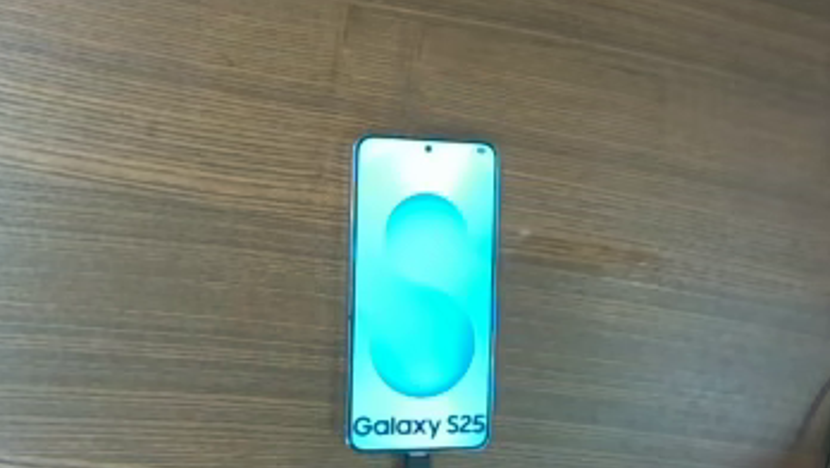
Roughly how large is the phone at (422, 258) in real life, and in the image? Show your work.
Actual size ≈ 14.4 cm
Endpoints: (418, 449), (426, 138)
Size in pixels = √((426 - 418)² + (449 - 138)²) = 311 px
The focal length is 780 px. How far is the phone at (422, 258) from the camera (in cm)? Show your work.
Depth = focal length · actual size / size in pixels = 780 · 14.4 / 311 = 36.1 cm
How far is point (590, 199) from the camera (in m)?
0.385
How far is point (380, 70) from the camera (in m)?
0.359
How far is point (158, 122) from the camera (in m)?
0.336
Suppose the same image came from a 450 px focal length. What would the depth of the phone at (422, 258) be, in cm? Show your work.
Depth = focal length · actual size / size in pixels = 450 · 14.4 / 311 = 20.8 cm
